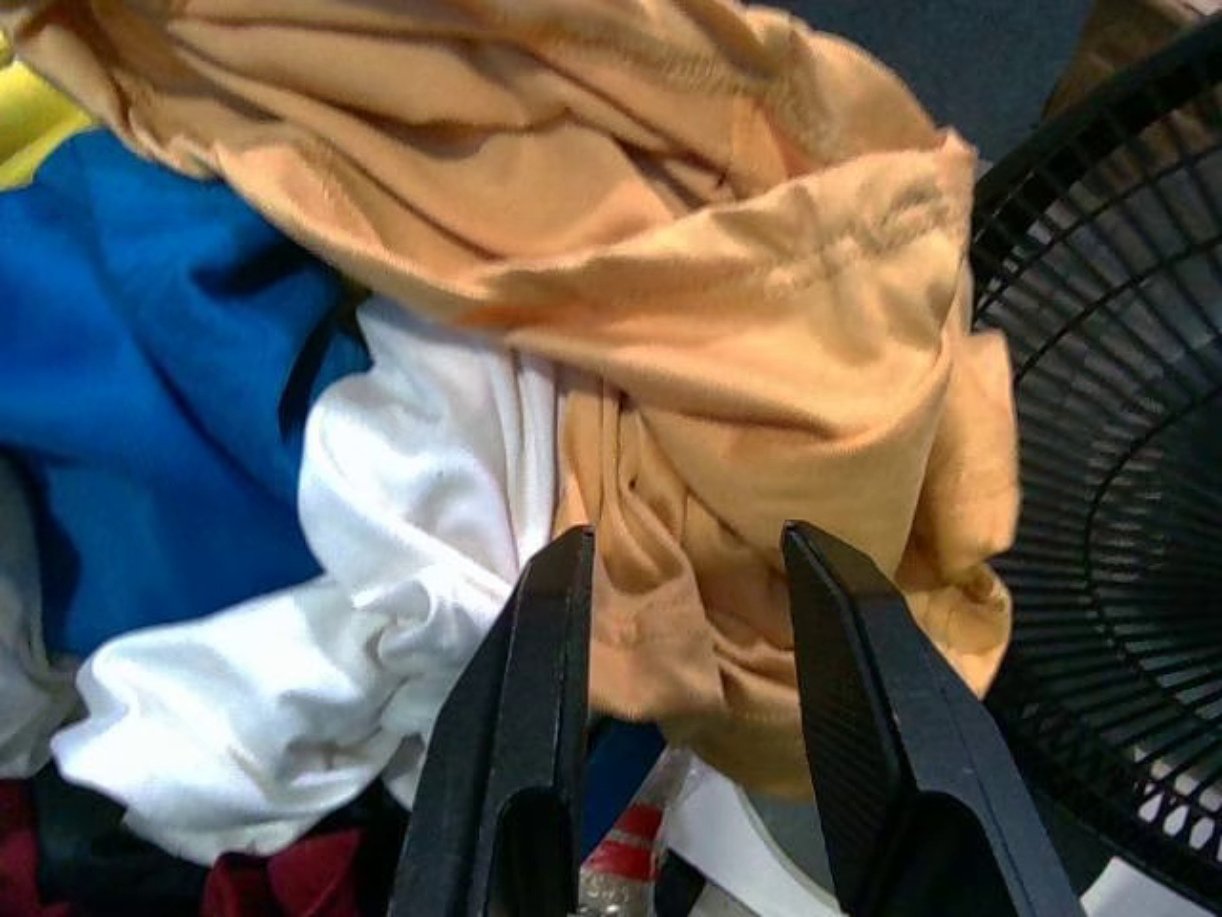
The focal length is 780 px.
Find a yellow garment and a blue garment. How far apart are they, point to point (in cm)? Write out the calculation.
Yellow garment: pixel (722, 214), depth ~ 13.5 cm
Blue garment: pixel (172, 342), depth ~ 12.5 cm
Offset across the image ~ 9.3 cm
Depth offset = 13.5 - 12.5 = 1.0 cm
Straight-line distance = sqrt(offset across the image**2 + depth offset**2) = sqrt(9.3**2 + 1.0**2) = 9.4 cm
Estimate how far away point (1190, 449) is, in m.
0.237
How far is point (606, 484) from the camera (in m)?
0.143
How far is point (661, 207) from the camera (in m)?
0.151
